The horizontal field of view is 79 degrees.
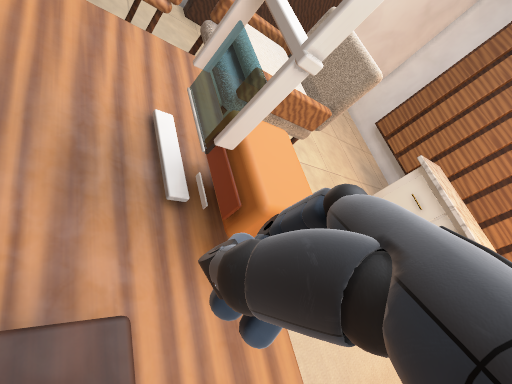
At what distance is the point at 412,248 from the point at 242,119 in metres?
0.314

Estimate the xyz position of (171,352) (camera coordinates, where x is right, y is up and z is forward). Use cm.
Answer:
(-9.6, -18.1, 35.3)

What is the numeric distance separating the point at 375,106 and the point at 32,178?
448.0 centimetres

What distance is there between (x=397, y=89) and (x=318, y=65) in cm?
432.3

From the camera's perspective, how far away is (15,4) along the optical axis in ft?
1.542

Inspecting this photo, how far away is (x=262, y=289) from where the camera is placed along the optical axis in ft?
0.267

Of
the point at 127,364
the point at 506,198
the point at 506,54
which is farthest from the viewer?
the point at 506,54

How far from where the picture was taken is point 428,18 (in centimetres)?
355.0

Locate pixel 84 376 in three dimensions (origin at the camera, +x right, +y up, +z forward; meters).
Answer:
(-0.125, -0.135, 0.228)

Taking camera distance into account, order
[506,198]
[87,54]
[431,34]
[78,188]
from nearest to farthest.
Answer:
[78,188] < [87,54] < [506,198] < [431,34]

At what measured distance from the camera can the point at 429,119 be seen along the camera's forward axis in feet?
11.792

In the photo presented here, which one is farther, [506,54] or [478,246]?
[506,54]

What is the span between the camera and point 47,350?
22.2 centimetres

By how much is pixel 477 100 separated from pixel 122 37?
3781mm

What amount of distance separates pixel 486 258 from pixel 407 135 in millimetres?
4152

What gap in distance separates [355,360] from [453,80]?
3.231m

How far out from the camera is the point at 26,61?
1.410ft

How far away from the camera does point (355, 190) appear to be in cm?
11.4

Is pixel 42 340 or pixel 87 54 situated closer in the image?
pixel 42 340

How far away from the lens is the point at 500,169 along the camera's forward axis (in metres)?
3.053

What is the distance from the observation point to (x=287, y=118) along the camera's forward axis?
1650mm

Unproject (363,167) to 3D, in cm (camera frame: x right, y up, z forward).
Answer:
(126.3, 28.8, 366.7)

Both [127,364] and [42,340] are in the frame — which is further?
[127,364]
